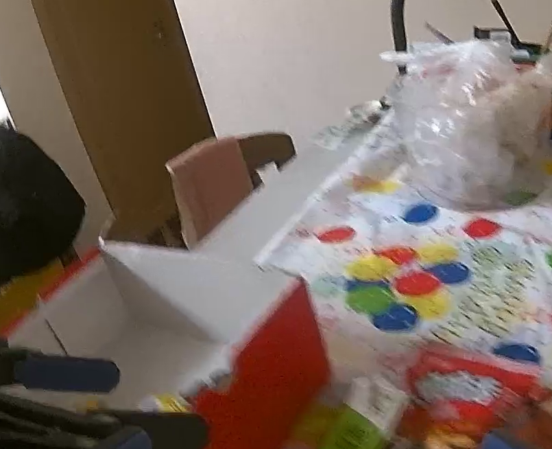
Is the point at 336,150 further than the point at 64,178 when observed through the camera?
No

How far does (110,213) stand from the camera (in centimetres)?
230.9

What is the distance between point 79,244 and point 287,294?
198.7 centimetres

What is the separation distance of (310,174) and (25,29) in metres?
1.684

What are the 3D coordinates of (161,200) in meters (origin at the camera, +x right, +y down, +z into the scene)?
(-0.593, -0.133, 2.621)

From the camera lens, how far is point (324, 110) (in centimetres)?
119.6

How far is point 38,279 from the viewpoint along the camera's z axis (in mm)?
1810

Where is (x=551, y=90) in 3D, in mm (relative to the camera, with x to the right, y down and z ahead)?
(311, -167, 519)

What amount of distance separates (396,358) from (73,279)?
33.1 centimetres

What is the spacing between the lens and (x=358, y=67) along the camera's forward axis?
1.099 metres

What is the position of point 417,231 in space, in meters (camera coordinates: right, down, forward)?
(0.163, 0.005, 0.578)

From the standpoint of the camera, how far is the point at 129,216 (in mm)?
2415

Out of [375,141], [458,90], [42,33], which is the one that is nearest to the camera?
[458,90]

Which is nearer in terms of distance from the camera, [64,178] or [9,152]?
[9,152]

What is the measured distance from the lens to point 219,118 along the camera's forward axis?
1.374 m

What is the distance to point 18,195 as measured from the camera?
5.682ft

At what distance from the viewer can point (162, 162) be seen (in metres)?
2.608

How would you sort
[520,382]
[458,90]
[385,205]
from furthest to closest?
[385,205] > [458,90] > [520,382]

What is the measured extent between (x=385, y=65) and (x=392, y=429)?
2.954ft

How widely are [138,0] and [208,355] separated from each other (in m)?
2.396

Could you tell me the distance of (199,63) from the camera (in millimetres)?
1311

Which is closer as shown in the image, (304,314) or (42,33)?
(304,314)

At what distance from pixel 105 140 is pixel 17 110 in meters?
0.499
